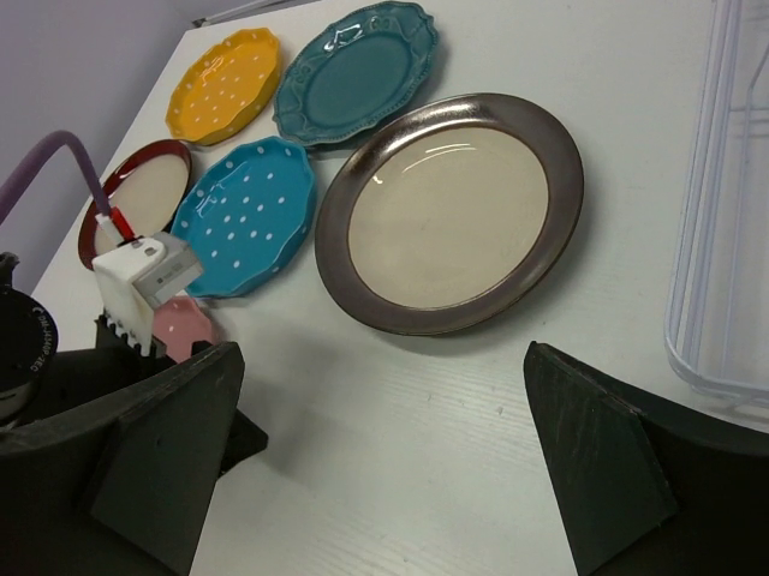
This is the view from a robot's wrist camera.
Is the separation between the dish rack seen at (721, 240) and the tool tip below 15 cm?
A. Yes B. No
B.
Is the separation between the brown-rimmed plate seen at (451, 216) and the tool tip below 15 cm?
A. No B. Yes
A.
